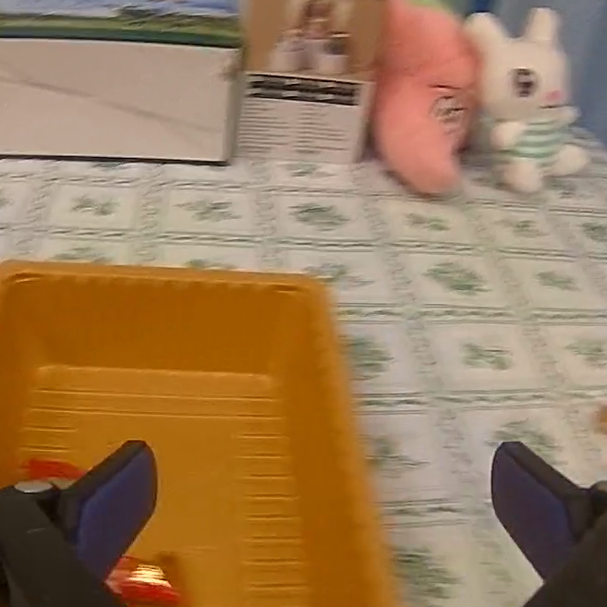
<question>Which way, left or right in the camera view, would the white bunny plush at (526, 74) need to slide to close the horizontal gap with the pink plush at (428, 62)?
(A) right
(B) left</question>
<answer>(B) left</answer>
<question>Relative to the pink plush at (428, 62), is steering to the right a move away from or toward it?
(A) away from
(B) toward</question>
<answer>(B) toward</answer>
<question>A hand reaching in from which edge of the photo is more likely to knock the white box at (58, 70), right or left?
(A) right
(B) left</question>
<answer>(B) left</answer>
